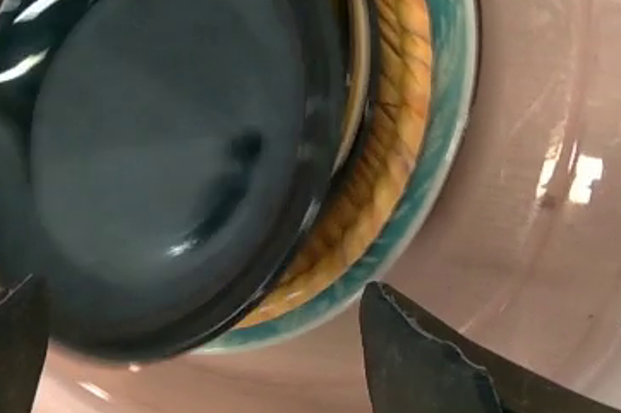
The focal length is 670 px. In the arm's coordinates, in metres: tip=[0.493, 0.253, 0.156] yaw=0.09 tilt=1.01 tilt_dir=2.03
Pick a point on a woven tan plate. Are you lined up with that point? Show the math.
Woven tan plate: pixel (355, 215)
Spot straight below the gripper: (334, 278)
Error right in the picture ≈ 0.007 m
Error up in the picture ≈ 0.020 m
Picture right, in the arm's axes = (cos(yaw), sin(yaw)) = (cos(0.09), sin(0.09)) = (0.996, 0.090)
Picture up, in the arm's axes = (-sin(yaw), cos(yaw)) = (-0.090, 0.996)
Move = error right × picture right + error up × picture up = 0.007 × (0.996, 0.090) + 0.020 × (-0.090, 0.996) = (0.005, 0.021) m
Goal = tip + move = (0.493, 0.253) + (0.005, 0.021) = (0.498, 0.274) m
Length of the move = √(0.005² + 0.021²) = 0.022 m
Lined up (within 0.02 m)? 0.022 ≥ 0.02, so no
